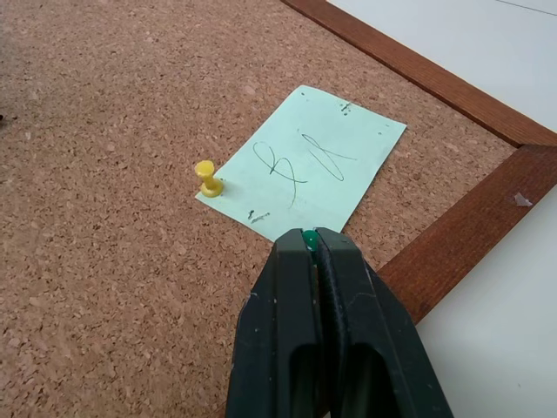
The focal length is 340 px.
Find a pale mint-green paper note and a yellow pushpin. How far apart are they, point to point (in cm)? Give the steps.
Pale mint-green paper note: pixel (305, 170), depth: about 12.6 cm
Yellow pushpin: pixel (211, 187), depth: about 11.8 cm
Difference across the image: about 3.3 cm
Depth difference = 12.6 - 11.8 = 0.8 cm
Straight-line distance = sqrt(difference across the image^2 + depth difference^2) = sqrt(3.3^2 + 0.8^2) = 3.4 cm
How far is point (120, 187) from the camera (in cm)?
12.1
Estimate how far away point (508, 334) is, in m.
0.100
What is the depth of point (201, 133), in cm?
13.6
